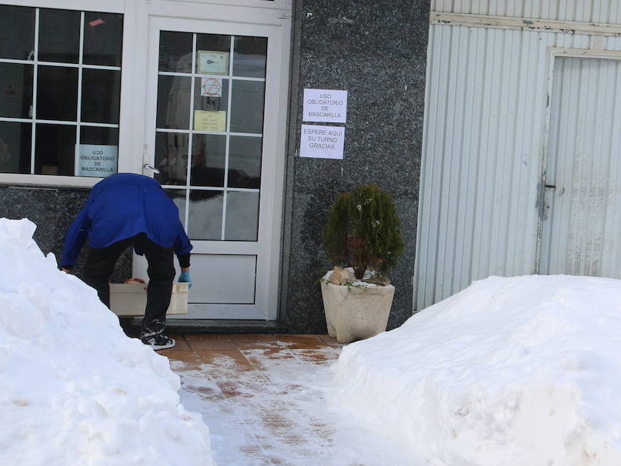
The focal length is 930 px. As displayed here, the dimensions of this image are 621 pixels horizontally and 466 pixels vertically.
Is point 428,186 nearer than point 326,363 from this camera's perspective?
No

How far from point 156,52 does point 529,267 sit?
3739mm

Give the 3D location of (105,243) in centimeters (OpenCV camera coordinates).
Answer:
(-142, 7, 638)

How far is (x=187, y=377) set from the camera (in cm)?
585

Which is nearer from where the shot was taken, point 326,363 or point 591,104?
point 326,363

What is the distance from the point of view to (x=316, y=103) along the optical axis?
7.42 meters

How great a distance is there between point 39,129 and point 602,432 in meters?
5.12

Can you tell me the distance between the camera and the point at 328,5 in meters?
7.39

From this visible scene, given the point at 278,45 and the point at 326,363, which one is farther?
the point at 278,45

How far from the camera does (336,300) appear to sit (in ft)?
23.5

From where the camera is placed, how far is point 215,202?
299 inches

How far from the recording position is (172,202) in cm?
703

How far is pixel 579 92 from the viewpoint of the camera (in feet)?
27.4

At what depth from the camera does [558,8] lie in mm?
8188

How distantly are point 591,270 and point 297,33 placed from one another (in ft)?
11.2

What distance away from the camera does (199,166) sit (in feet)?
24.7

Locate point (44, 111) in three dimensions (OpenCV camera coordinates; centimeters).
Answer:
(-208, -95, 719)

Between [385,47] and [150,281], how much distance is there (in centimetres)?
269

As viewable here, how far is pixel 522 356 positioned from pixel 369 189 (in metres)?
3.11

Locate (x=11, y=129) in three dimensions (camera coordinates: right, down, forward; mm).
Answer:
(-2322, -809, 7140)

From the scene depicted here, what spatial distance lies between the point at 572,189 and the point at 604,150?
0.44m
